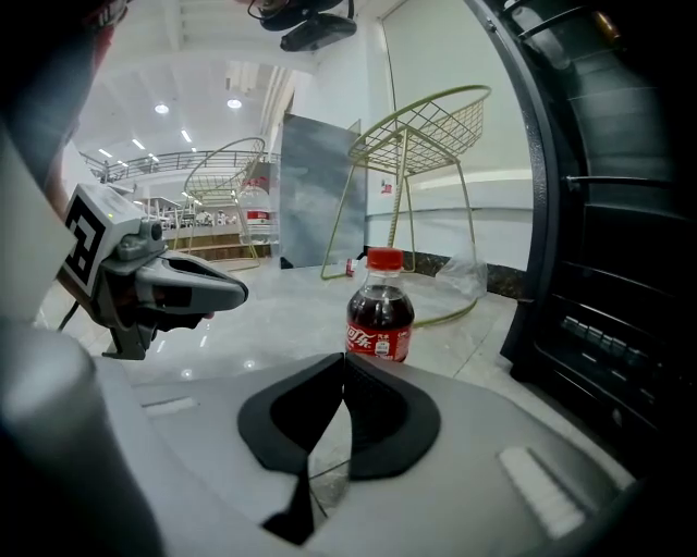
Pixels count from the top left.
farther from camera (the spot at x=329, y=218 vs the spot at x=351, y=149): the spot at x=329, y=218
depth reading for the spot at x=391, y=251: 122 millimetres
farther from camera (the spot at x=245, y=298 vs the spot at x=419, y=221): the spot at x=419, y=221
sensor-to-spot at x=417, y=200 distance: 677 millimetres
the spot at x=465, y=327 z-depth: 281 millimetres
